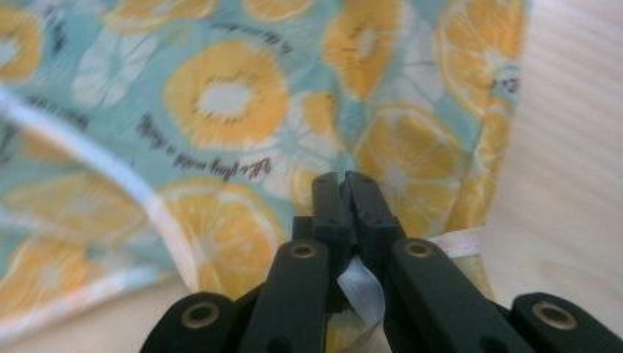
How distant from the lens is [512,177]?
12.8 cm

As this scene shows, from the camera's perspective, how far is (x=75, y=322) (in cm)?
11.1

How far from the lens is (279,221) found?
118mm

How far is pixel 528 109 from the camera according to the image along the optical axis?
136mm

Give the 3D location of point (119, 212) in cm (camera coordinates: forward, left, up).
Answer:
(12.9, 7.7, -1.5)

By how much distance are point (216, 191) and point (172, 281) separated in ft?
0.119

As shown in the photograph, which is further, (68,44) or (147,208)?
(68,44)

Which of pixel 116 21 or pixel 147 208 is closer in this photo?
pixel 147 208

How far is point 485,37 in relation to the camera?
156 mm

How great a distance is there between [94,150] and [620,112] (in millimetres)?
226

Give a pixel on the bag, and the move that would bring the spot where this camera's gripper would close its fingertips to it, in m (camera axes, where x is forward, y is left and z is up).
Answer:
[228,96], offset (0.044, 0.049, 0.046)

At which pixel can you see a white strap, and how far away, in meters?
(363, 284), 0.080 meters

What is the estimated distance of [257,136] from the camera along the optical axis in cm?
14.1

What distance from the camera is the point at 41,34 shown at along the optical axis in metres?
0.181

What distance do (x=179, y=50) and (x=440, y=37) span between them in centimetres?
13.5

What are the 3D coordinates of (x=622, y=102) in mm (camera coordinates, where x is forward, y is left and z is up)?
(133, -130, 31)

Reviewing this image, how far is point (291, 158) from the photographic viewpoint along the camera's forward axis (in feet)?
0.432

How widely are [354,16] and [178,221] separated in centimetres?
13.6
